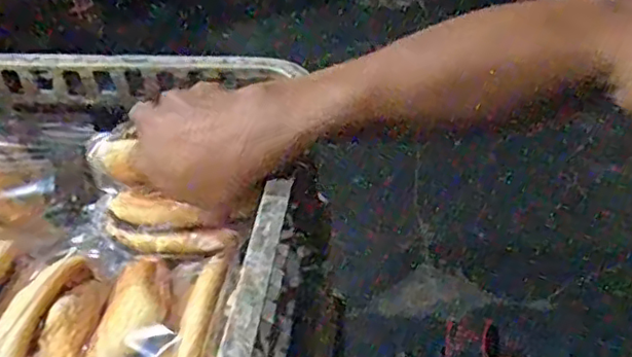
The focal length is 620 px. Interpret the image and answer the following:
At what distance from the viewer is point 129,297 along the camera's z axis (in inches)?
15.51

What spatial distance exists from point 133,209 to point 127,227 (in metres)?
0.018

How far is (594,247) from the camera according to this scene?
339 millimetres

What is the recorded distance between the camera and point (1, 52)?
20.53 inches

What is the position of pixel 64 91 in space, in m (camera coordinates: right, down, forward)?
(-0.195, -0.068, 0.525)

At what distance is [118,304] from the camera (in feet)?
1.287

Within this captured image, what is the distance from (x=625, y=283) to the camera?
1.098 ft

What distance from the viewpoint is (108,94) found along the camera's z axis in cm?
52.0

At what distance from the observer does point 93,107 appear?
53.0 centimetres

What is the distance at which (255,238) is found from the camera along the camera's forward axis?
0.346m

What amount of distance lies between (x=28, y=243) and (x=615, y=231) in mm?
421

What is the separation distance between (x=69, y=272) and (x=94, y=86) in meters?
0.165

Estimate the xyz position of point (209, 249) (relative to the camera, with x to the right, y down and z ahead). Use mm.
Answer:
(-79, 54, 480)

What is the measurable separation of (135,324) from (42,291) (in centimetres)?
6.8

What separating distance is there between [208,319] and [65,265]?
0.358ft

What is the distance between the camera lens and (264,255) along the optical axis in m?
0.332

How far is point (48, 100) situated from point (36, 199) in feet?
0.279

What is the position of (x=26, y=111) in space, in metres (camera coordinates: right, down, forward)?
(-0.231, -0.053, 0.542)
